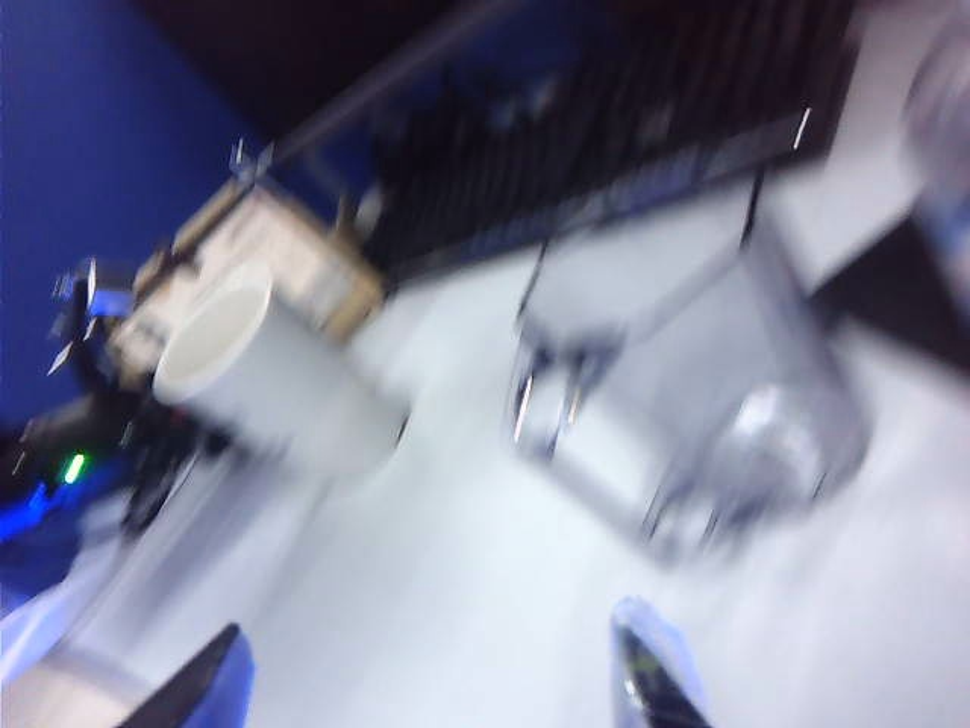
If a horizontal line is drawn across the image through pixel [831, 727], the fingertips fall above it.
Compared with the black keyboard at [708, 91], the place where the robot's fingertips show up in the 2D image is lower.
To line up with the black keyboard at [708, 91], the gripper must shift right.
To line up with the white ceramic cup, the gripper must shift left.
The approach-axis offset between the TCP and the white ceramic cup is 24 centimeters.
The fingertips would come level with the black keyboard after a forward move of 35 centimeters.
